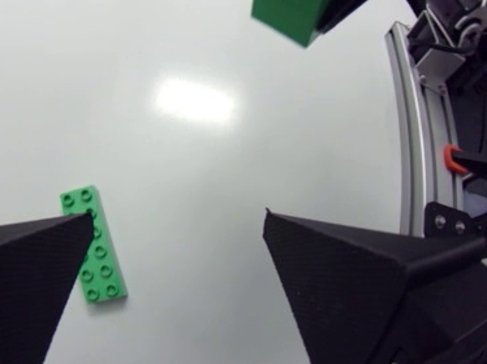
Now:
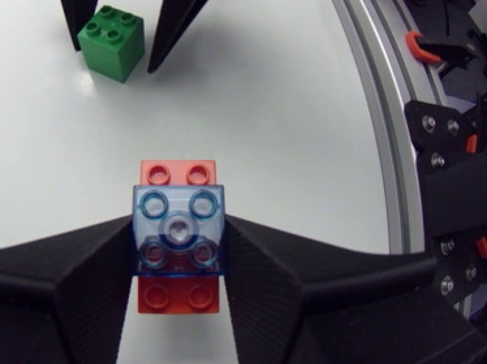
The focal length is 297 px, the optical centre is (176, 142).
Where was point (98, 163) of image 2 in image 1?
[208, 197]
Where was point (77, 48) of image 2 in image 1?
hidden
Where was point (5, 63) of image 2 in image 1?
[143, 98]
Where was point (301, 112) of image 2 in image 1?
[352, 193]
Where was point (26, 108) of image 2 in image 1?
[159, 142]
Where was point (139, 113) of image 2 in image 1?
[244, 169]
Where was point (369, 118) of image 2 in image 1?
[399, 207]
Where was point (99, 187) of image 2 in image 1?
[205, 215]
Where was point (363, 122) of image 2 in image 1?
[394, 209]
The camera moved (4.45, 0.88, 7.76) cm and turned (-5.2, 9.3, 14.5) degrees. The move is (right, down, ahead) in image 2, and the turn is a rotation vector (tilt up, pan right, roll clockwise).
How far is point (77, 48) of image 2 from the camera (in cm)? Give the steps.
Match in image 1: hidden, so can't triangulate
Estimated depth ≈ 20.1 cm
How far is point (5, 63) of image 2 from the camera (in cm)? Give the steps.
Match in image 1: (143, 98)
Lens distortion: too large to triangulate
Estimated depth ≈ 20.4 cm
